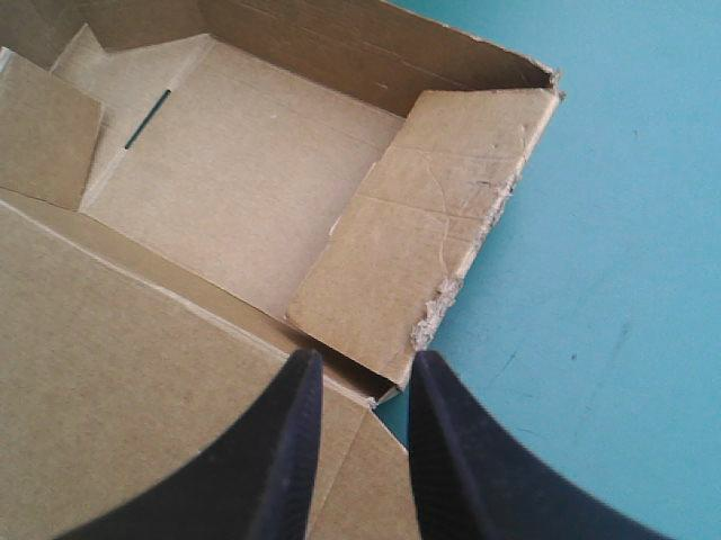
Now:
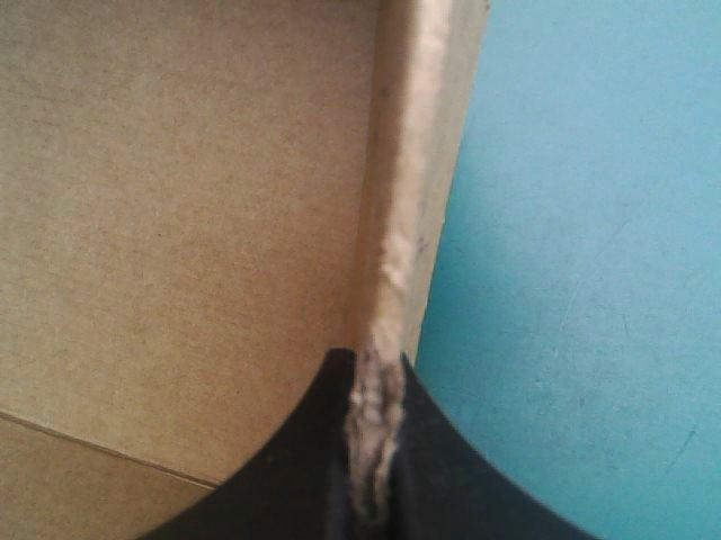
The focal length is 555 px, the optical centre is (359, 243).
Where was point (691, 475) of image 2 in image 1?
[505, 386]
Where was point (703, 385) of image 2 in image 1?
[520, 326]
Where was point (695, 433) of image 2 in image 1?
[512, 358]
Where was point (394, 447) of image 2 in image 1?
on the gripper
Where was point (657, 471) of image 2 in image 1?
[483, 381]
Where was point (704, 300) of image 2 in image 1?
[527, 272]
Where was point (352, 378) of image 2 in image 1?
on the gripper
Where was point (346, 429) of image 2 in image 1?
on the gripper
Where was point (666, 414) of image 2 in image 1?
[494, 342]
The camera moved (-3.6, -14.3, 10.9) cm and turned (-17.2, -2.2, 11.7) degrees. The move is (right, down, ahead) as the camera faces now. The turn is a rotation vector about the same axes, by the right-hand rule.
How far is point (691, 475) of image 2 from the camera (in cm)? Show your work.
In image 1: (505, 386)
Lens distortion: small
Without the rotation = (505, 386) rotated by (17.2, 2.2, -11.7) degrees = (533, 184)
Disparity in y = 184 - 475 = -291 px
Pixels from centre = 184 - 243 = -59 px
Depth = (focal length * move down - pixels from centre * move ahead) / disparity = (555 * (-14.3) - (-59) * 10.9) / (-291) = (-7936.5 - (-643.1)) / (-291) = -7293.4 / (-291) = 25.1 cm
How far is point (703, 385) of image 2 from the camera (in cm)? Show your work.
In image 1: (520, 326)
Lens distortion: small
Without the rotation = (520, 326) rotated by (17.2, 2.2, -11.7) degrees = (542, 122)
Disparity in y = 122 - 385 = -263 px
Pixels from centre = 122 - 243 = -121 px
Depth = (focal length * move down - pixels from centre * move ahead) / disparity = (555 * (-14.3) - (-121) * 10.9) / (-263) = (-7936.5 - (-1318.9)) / (-263) = -6617.6 / (-263) = 25.2 cm
